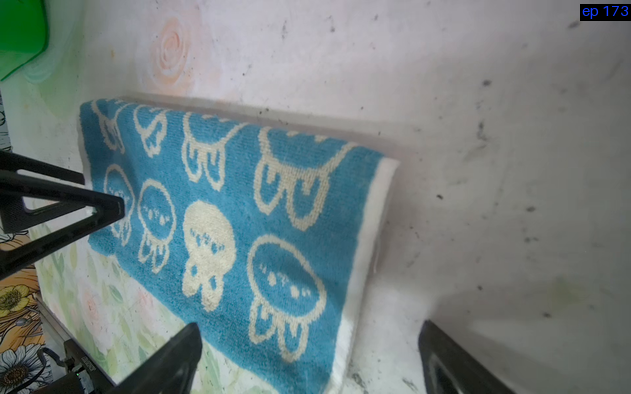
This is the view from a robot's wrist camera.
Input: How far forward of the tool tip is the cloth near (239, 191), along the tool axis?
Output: roughly 4.8 cm
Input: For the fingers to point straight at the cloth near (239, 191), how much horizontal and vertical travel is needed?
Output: 3.6 cm to the left, then 4.2 cm up
